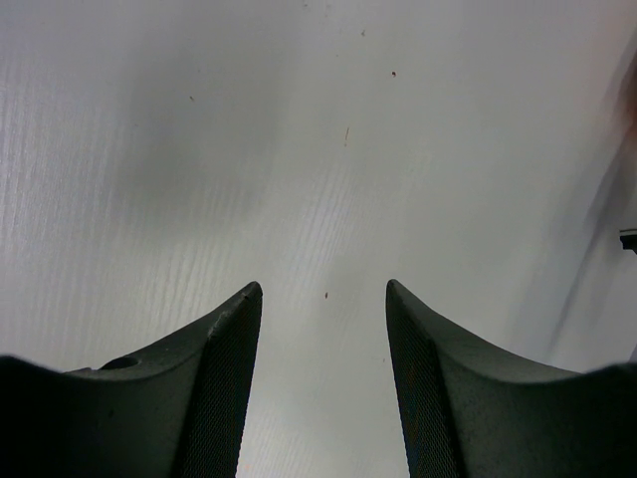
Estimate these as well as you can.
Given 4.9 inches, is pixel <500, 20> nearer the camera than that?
No.

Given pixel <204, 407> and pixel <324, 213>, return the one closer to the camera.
I'd say pixel <204, 407>.

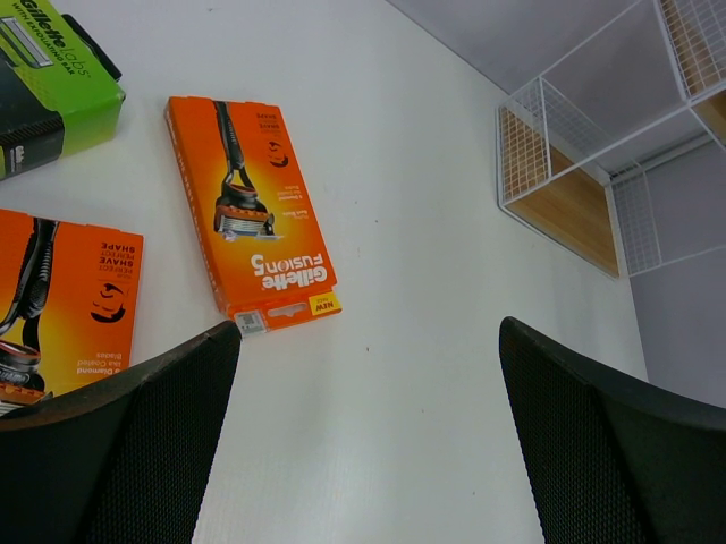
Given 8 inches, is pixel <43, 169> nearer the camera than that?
No.

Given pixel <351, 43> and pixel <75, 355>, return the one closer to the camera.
I'd say pixel <75, 355>.

